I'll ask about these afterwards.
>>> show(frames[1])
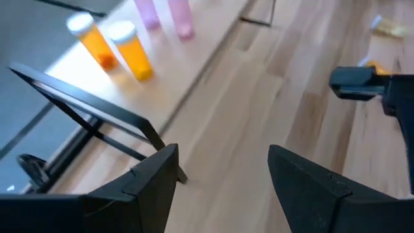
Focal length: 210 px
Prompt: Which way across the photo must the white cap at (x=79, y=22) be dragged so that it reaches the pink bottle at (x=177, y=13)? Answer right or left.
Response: Right.

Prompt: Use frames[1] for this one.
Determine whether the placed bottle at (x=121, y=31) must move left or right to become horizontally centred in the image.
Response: Right.

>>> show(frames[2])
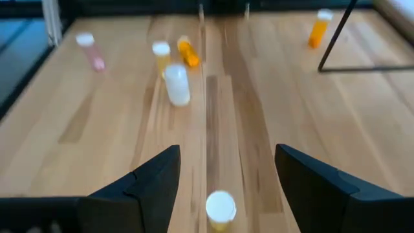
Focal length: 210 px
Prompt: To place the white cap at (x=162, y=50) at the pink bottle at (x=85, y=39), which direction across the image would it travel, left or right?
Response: Left.

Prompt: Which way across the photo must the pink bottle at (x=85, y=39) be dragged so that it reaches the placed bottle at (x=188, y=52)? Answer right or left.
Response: Right.

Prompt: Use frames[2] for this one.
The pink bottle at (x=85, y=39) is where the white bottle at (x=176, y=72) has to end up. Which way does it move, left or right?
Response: Left.

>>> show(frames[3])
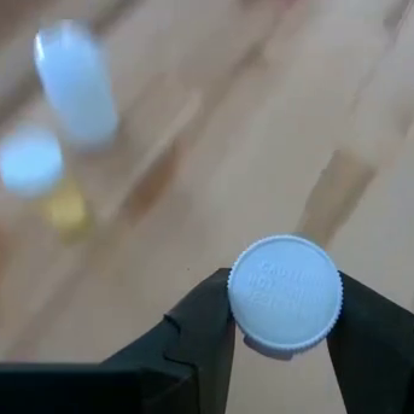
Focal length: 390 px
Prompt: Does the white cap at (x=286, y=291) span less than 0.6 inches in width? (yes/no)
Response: No.

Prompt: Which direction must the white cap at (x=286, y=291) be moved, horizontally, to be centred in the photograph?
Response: Left.

